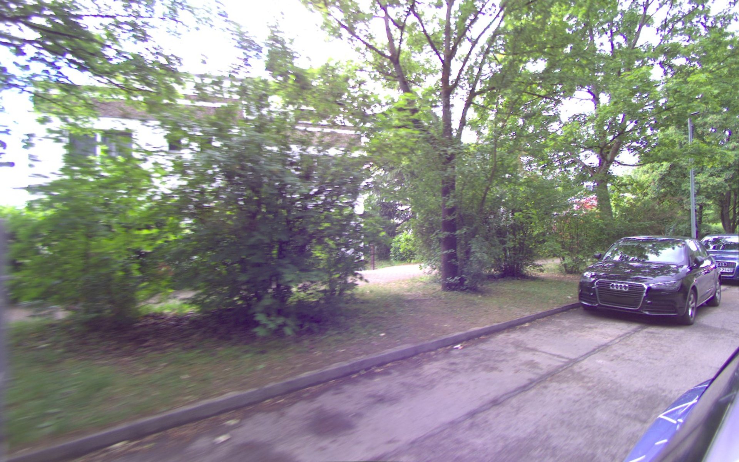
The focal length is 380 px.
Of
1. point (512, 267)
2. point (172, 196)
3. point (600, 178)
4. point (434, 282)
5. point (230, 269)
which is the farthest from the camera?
point (600, 178)

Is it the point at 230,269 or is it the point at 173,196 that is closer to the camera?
the point at 173,196

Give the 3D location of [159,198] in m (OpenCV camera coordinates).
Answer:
(-2.70, -0.36, 5.04)

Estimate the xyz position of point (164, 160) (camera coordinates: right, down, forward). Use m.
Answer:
(-2.26, -0.72, 4.31)

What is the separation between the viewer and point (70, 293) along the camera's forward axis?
185 inches

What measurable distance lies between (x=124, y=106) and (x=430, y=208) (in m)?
7.65

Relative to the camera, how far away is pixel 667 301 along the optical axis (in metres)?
6.09

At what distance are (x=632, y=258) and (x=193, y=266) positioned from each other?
24.3 feet

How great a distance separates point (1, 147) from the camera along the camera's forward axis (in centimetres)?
455

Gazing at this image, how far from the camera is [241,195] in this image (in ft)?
14.7

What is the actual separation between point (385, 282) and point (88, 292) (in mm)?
6781

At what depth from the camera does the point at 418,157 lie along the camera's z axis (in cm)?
831

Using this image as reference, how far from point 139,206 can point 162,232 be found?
120cm

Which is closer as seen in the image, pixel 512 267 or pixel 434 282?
pixel 434 282

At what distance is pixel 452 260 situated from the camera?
7970 mm

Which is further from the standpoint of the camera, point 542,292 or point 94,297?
point 542,292

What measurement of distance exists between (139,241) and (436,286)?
18.8ft

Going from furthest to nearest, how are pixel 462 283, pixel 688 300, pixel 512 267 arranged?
pixel 512 267 → pixel 462 283 → pixel 688 300

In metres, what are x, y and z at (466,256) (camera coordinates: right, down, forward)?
(2.19, 0.62, 8.21)

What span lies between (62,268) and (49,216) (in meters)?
1.97

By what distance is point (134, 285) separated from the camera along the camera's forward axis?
540 cm

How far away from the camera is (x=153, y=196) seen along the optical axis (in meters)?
5.18

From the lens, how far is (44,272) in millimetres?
5222
